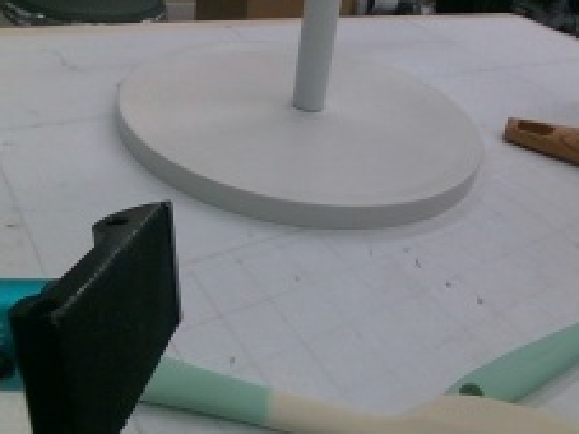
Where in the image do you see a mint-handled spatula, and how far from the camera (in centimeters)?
[429, 432], 16.1 centimeters
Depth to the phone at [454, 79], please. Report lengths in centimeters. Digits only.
not found
